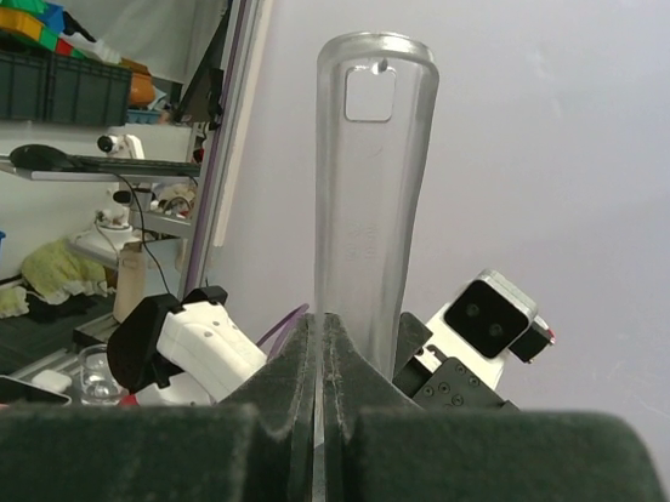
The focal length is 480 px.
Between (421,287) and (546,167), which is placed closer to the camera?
(546,167)

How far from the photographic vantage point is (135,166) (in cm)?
78.8

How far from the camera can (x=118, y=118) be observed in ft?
9.462

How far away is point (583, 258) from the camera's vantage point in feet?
2.097

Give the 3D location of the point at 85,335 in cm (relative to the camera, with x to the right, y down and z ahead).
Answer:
(-51.8, 17.5, 96.9)

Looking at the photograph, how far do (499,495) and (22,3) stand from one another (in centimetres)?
274.4

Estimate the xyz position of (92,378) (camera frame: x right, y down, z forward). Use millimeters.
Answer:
(-437, 231, 839)

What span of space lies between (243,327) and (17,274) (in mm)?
2399

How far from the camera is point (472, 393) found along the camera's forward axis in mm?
271

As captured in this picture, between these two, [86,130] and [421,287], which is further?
[86,130]

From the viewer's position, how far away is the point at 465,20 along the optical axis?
2.054 feet

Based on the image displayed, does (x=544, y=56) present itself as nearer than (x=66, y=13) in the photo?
Yes

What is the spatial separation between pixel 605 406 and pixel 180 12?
375.3 cm

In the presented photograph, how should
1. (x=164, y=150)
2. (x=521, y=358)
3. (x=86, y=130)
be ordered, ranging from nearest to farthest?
1. (x=521, y=358)
2. (x=86, y=130)
3. (x=164, y=150)

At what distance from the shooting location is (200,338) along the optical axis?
1.499 ft

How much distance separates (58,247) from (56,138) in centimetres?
62.1

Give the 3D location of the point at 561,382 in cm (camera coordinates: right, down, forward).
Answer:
(32.2, 18.8, 67.5)

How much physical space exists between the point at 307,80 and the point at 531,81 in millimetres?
300

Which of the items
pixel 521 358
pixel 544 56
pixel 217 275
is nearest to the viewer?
pixel 521 358

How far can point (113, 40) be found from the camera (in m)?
2.963

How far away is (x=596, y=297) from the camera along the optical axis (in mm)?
643

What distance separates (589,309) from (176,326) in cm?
53.4

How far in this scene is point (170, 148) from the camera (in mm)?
3625
